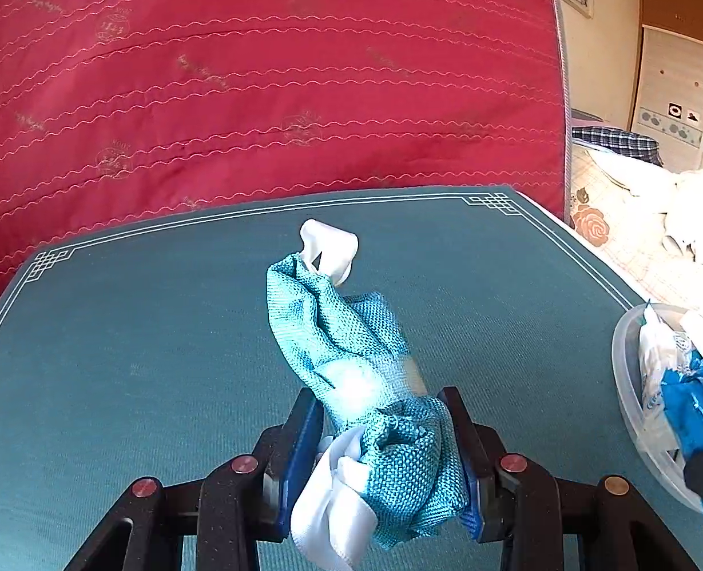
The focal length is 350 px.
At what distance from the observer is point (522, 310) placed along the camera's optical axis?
0.288m

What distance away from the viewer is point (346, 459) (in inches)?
2.88

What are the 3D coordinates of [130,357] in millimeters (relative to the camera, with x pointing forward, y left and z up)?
(239, 178, -54)

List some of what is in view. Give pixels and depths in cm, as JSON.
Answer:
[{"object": "teal cloth", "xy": [362, 361], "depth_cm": 10.5}, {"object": "green mat", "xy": [122, 361], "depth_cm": 23.5}]

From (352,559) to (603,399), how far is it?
233mm

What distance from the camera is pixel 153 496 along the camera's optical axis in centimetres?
6.1

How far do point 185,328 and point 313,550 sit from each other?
241 mm

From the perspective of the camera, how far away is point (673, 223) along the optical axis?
26.53 inches

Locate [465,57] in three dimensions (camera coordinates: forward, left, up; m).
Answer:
(0.554, -0.207, 0.445)

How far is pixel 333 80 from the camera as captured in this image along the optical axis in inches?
20.23

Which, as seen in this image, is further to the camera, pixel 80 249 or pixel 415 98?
pixel 415 98

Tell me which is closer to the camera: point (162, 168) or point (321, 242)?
point (321, 242)

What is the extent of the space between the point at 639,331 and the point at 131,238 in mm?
560

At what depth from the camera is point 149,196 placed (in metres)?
0.492

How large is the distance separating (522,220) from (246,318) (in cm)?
37.1

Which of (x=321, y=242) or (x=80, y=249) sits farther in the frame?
(x=80, y=249)

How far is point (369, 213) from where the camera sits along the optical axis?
1.404 ft

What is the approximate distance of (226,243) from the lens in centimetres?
37.0
